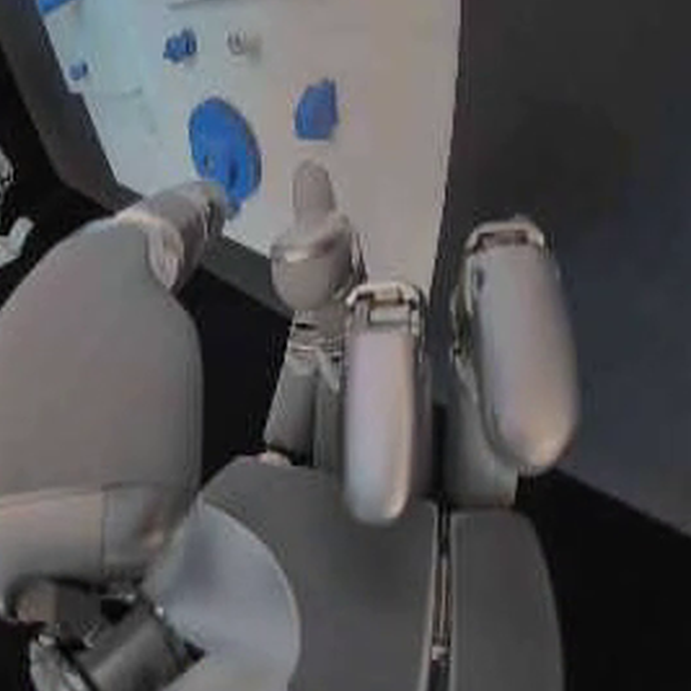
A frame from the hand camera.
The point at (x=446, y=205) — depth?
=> The point at (x=446, y=205) sits about 16.2 centimetres away.
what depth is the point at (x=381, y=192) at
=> Maybe 17.5 centimetres.
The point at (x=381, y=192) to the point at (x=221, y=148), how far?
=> Estimated: 9.9 centimetres.
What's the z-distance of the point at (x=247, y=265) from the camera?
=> Roughly 29.1 centimetres.
